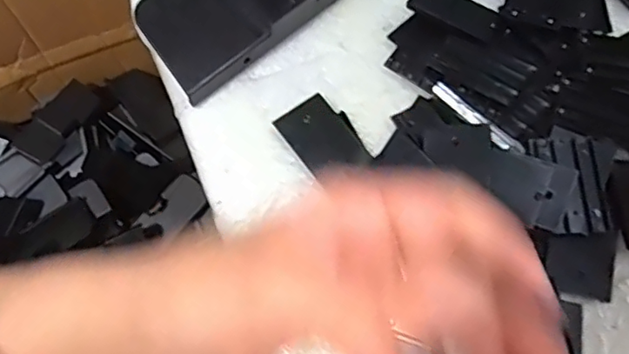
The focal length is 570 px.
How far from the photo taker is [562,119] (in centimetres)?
34.6

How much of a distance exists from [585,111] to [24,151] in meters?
0.91

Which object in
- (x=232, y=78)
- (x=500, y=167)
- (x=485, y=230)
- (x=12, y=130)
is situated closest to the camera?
(x=485, y=230)

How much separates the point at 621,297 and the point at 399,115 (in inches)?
6.26

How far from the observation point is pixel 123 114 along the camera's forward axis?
1075mm

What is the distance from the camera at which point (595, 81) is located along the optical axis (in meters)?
0.35

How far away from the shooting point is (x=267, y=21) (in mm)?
343

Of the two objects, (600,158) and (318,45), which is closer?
(600,158)

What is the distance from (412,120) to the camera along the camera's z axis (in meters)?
0.35

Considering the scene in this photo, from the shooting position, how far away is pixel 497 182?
321 millimetres

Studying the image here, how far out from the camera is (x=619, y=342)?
326mm

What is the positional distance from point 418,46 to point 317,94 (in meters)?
0.07

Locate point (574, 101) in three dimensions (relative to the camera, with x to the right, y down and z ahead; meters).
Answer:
(0.155, -0.046, 0.349)

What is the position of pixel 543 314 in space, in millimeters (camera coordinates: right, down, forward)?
(72, 43, 187)

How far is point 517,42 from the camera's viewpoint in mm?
356

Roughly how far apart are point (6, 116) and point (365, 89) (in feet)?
2.99

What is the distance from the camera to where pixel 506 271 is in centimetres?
18.8

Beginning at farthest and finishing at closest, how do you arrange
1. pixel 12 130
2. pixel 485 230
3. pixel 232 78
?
pixel 12 130, pixel 232 78, pixel 485 230

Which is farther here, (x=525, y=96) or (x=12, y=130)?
(x=12, y=130)

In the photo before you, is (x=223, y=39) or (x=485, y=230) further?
(x=223, y=39)

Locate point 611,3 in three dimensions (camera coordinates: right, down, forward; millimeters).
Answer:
(196, -115, 384)

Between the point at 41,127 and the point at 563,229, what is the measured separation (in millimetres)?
910

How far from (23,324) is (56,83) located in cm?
93.0
